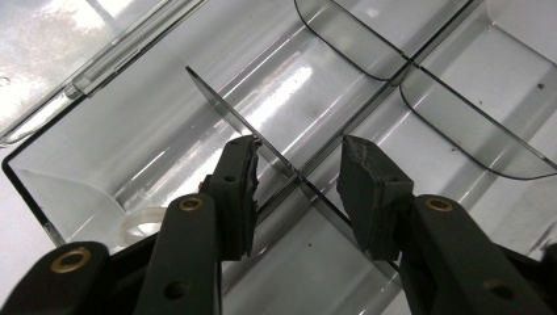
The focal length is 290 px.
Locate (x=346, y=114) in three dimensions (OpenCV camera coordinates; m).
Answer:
(0.030, -0.019, 0.125)

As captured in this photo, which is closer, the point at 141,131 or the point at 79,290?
the point at 79,290

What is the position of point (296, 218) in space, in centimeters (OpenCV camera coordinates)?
(0.7, 2.5, 11.5)

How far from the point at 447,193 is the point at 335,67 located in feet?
0.237

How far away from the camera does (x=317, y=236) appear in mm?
113

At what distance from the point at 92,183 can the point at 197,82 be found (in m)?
0.067

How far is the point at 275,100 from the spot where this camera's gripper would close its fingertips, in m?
0.039

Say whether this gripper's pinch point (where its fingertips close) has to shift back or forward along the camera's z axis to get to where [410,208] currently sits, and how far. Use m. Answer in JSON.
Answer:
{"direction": "back", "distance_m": 0.055}

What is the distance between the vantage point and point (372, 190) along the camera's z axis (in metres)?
0.064

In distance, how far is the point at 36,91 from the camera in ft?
0.463

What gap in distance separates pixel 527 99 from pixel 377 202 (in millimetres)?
111

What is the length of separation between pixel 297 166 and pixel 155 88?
0.077 m

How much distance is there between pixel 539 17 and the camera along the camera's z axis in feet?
0.437

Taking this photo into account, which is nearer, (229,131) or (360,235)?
(360,235)

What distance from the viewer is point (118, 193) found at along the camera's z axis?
12.3 cm

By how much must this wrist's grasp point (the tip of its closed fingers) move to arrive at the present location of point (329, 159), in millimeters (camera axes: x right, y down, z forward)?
(12, -7, 6)

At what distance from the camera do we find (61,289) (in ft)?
0.131

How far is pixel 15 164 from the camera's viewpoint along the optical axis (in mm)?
83

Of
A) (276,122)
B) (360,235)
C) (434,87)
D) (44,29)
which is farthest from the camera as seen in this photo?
(44,29)

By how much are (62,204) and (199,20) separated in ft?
0.345

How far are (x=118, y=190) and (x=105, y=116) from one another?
0.037 meters

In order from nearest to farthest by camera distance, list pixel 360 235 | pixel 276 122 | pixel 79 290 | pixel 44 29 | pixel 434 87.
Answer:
pixel 79 290, pixel 360 235, pixel 434 87, pixel 276 122, pixel 44 29

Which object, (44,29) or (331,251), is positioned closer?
(331,251)

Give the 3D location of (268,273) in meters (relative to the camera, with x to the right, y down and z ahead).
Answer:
(-0.004, 0.045, 0.111)

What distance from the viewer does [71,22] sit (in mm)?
151

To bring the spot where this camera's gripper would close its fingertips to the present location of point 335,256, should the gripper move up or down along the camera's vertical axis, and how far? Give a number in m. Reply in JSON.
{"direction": "down", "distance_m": 0.031}

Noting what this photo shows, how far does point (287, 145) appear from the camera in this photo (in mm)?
123
